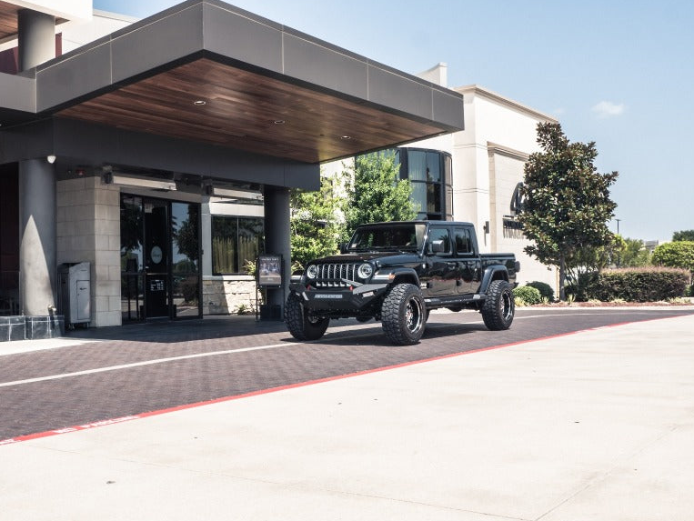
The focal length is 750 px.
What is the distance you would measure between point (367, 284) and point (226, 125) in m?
5.89

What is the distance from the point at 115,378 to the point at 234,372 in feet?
4.80

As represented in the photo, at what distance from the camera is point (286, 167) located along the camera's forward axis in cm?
2081

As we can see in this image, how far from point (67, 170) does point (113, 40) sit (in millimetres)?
5587

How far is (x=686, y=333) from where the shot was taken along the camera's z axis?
1392cm

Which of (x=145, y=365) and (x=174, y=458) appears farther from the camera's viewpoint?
(x=145, y=365)

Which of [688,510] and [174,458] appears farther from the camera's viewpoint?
[174,458]

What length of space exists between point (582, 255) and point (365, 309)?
18.9m

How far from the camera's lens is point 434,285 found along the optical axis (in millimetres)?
13471

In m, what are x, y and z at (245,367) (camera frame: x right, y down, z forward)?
(-1.37, 1.44, 10.02)

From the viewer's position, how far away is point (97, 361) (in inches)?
439

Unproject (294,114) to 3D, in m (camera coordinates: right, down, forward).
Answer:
(-1.09, -3.03, 15.45)

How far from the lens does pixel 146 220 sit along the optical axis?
20653 millimetres

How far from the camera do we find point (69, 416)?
22.0 feet

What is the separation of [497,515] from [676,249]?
45.6 metres

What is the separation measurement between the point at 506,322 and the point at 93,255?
33.4ft

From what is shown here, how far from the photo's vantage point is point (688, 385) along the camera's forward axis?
763cm

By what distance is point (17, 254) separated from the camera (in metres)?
19.4

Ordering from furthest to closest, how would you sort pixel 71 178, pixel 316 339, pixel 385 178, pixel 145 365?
1. pixel 385 178
2. pixel 71 178
3. pixel 316 339
4. pixel 145 365

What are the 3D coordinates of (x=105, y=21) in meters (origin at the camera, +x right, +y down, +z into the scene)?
(-7.37, -7.32, 22.84)

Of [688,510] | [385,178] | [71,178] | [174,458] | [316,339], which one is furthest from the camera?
[385,178]

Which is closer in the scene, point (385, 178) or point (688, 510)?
point (688, 510)

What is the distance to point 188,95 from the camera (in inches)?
537
